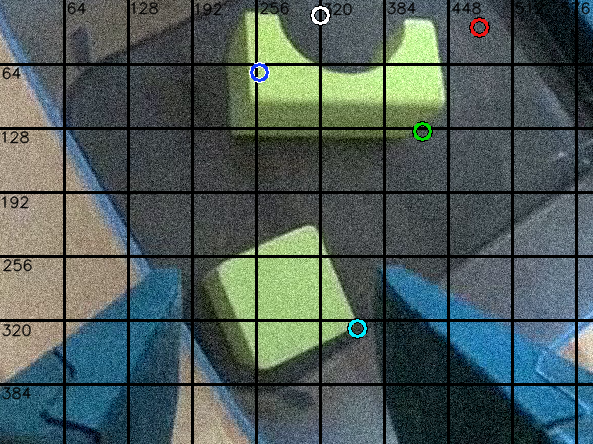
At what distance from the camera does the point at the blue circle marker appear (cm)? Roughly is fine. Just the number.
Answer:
19
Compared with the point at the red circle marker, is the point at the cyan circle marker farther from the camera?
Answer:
Nope.
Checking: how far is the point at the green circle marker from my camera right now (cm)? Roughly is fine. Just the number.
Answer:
24
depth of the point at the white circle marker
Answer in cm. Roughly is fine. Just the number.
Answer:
24
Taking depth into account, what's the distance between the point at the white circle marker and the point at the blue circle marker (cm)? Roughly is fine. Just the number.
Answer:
6
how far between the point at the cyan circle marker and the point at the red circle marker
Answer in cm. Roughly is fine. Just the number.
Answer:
12
